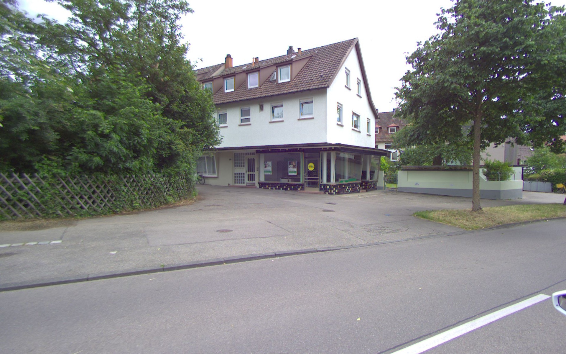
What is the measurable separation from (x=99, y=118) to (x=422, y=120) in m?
11.0

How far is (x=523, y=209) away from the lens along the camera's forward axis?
40.6 feet

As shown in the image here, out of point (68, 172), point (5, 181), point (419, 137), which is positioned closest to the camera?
point (5, 181)

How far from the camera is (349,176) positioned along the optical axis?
2218 cm

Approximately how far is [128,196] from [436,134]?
11826 mm

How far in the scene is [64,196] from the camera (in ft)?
26.2

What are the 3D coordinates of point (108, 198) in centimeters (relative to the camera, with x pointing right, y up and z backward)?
(-545, -59, -896)

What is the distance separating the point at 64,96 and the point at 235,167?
14.0 meters

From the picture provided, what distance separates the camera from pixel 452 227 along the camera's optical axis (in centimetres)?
876

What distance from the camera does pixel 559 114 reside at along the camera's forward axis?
1614 cm

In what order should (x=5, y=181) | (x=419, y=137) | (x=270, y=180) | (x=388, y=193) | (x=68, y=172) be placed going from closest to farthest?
(x=5, y=181)
(x=68, y=172)
(x=419, y=137)
(x=388, y=193)
(x=270, y=180)

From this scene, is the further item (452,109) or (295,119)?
(295,119)

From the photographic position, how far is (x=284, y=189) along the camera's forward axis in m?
18.5

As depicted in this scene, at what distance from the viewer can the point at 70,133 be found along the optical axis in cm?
841

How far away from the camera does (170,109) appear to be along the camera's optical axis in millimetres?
12525

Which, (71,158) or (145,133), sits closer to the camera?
(71,158)

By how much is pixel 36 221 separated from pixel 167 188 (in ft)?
14.2

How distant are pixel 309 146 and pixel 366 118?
10349 millimetres

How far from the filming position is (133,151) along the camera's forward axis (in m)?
11.0

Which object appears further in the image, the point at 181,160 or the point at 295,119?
the point at 295,119

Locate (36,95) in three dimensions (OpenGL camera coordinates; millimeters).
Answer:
(-7492, 2430, -8748)

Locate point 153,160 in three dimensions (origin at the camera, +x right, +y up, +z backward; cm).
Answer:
(-502, 70, -1103)

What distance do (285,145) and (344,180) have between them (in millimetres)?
4400
